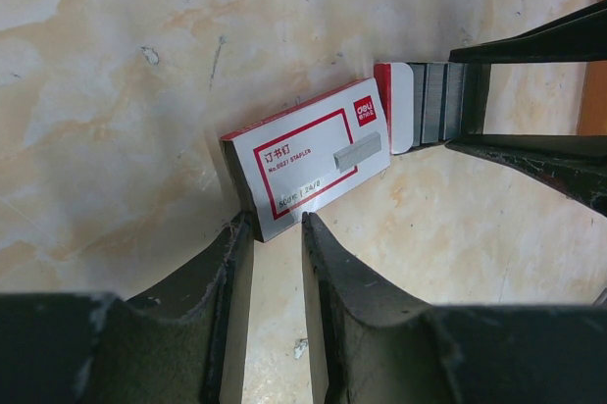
Estimate the distance from the fingertips to the white box near (310,151). Report lengths in cm. Digits only.
2.9
The red label near (365,110): nearer than 11 centimeters to the end effector's fingertips? Write 1 for yes and 0 for no.
1
